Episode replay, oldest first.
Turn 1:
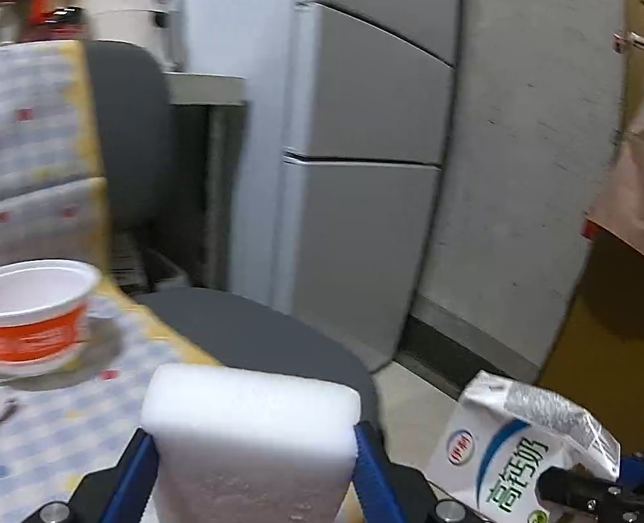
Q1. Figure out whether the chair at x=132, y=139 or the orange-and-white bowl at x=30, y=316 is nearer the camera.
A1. the orange-and-white bowl

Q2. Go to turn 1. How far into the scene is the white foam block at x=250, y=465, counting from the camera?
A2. about 0.109 meters

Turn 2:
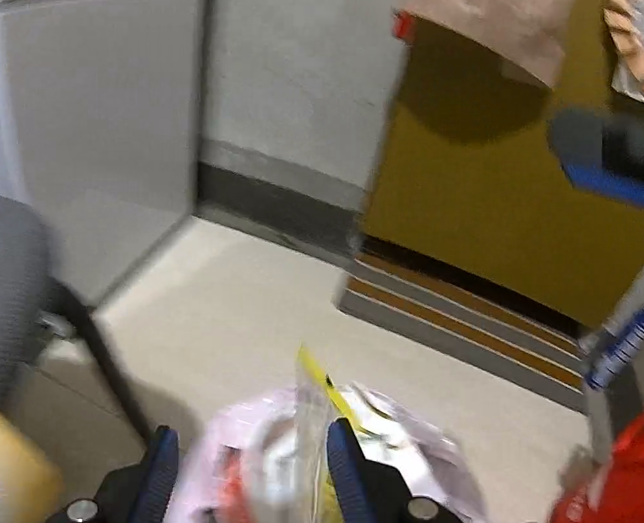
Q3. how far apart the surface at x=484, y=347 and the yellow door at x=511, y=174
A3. about 0.413 meters

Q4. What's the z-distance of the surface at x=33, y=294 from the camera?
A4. about 0.155 meters

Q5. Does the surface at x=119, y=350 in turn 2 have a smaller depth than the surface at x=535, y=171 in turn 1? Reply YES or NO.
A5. YES

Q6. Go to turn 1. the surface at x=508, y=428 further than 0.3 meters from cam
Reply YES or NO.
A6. NO

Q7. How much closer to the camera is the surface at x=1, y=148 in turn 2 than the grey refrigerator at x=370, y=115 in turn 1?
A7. 0.303 meters

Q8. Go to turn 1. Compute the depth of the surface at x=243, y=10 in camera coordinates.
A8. about 0.642 meters

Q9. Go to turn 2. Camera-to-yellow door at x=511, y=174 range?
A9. about 0.808 meters

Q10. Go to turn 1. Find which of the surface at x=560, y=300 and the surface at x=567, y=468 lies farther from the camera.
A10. the surface at x=560, y=300

